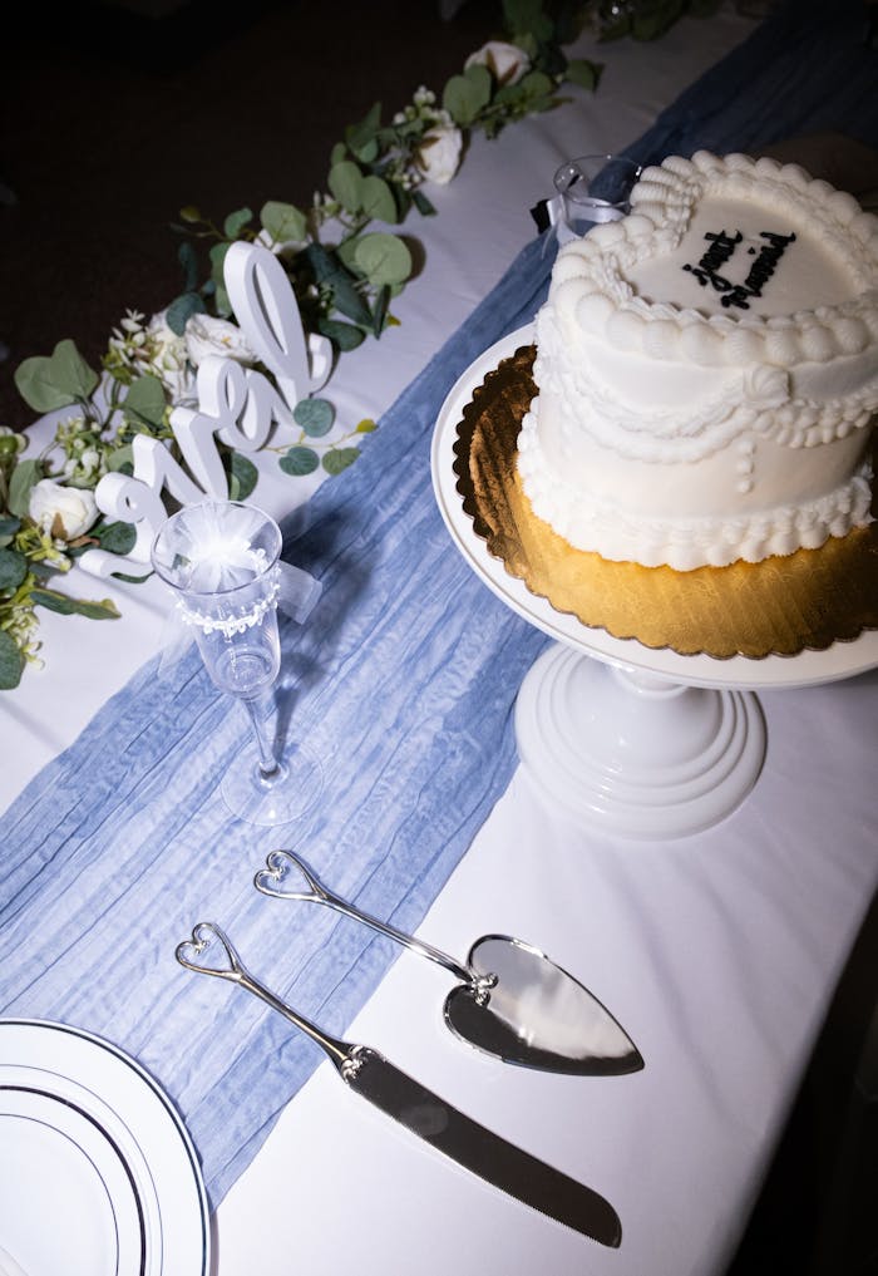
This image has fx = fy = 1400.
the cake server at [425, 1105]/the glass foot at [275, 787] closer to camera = the cake server
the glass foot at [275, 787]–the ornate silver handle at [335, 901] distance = 0.09 m
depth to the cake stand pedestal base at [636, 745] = 0.87 m
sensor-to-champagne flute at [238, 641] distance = 0.79 m
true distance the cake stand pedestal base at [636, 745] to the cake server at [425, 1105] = 0.26 m
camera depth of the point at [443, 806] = 0.86 m
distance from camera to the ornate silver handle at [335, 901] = 0.81 m
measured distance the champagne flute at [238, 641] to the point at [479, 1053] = 0.26 m
